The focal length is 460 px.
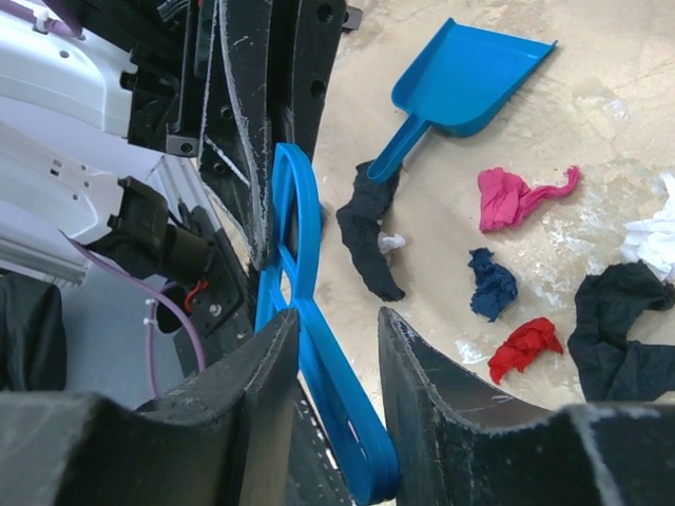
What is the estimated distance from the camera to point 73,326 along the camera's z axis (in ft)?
2.476

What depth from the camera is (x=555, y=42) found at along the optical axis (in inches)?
15.08

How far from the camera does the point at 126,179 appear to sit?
47.5cm

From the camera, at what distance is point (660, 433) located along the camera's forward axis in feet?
0.106

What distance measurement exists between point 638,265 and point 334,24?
222mm

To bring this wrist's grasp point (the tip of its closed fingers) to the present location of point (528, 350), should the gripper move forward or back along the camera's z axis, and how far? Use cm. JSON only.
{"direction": "forward", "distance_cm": 15.1}

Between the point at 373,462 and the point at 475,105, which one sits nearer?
the point at 373,462

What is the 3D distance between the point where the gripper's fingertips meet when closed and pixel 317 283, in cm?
31.2

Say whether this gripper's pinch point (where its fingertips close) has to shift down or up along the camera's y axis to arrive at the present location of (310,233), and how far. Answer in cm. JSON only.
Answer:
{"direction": "up", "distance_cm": 3.5}

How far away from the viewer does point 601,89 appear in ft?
1.149

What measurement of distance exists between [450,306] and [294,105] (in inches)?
8.67

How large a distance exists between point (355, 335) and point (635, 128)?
0.882 ft

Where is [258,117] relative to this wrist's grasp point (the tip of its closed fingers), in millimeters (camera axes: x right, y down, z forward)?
(-32, -86, 47)

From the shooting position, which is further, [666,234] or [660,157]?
[660,157]

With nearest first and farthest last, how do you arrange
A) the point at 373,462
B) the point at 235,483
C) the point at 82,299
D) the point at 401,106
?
the point at 235,483 → the point at 373,462 → the point at 401,106 → the point at 82,299

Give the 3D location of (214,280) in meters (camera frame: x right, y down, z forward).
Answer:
(-0.148, 0.034, 0.553)

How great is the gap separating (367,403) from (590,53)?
373mm

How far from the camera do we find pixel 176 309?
49.0 cm

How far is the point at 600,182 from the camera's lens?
12.77 inches

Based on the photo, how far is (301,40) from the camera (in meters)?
0.200

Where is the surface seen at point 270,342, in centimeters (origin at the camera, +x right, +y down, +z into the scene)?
(-1.6, 2.1, 10.9)

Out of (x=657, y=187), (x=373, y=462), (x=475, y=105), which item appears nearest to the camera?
(x=373, y=462)

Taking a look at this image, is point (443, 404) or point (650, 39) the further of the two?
point (650, 39)

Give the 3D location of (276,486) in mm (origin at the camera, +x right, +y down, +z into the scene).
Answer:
(-14, 53, 102)

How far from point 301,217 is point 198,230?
0.486 metres

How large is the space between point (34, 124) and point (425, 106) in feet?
1.856

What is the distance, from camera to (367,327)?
1.323 ft
